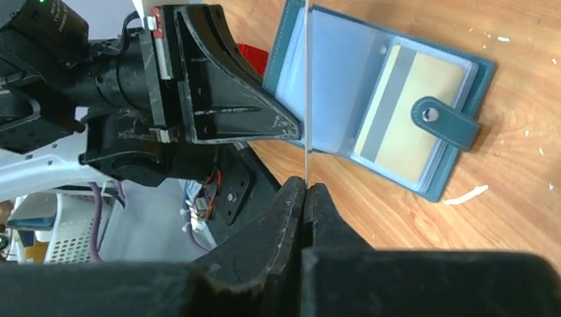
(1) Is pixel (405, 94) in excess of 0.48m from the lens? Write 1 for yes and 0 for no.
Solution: 0
